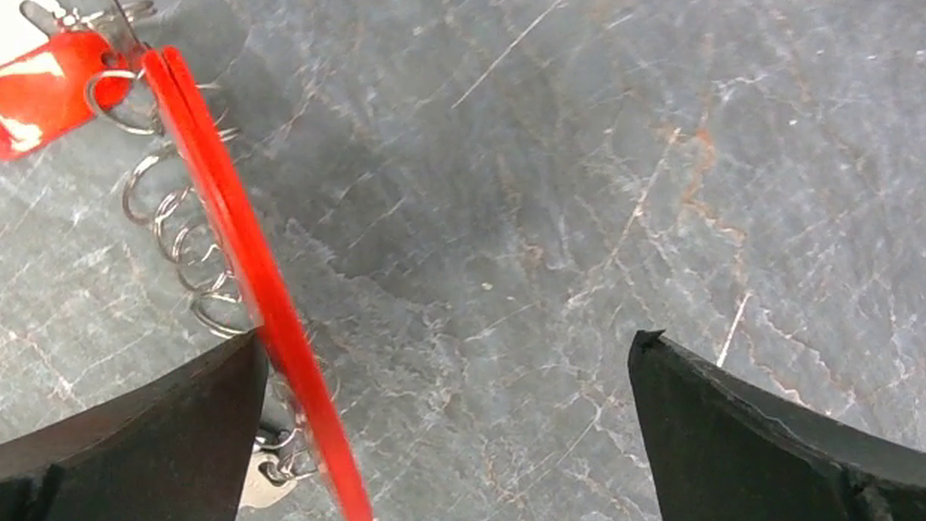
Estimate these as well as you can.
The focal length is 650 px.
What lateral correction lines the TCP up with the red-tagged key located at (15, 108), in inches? 4.6 in to the left, more or less.
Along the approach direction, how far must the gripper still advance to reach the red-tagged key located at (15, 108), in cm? 6.2 cm in the pointing direction.
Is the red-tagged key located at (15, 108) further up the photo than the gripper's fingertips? Yes.
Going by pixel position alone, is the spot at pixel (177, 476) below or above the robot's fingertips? The spot at pixel (177, 476) appears below the robot's fingertips in the frame.
